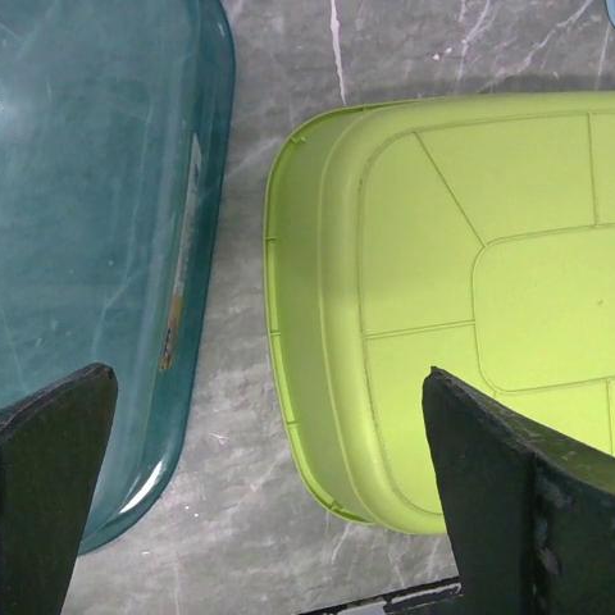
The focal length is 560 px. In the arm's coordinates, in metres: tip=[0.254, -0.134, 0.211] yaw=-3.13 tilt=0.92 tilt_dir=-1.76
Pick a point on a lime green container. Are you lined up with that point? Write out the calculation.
Lime green container: pixel (537, 242)
Spot straight below the gripper: (200, 339)
Error right in the picture ~ 0.176 m
Error up in the picture ~ 0.058 m
Picture right, in the arm's axes = (cos(yaw), sin(yaw)) = (cos(-3.13), sin(-3.13)) = (-1.000, -0.012)
Picture up, in the arm's axes = (-sin(yaw), cos(yaw)) = (0.012, -1.000)
Move = error right * picture right + error up * picture up = 0.176 * (-1.000, -0.012) + 0.058 * (0.012, -1.000) = (-0.175, -0.060) m
Target = tip + move = (0.254, -0.134) + (-0.175, -0.060) = (0.079, -0.194) m
Distance to move = sqrt((-0.175)**2 + (-0.060)**2) = 0.185 m
Lined up (within 0.02 m)? 0.185 >= 0.02, so no
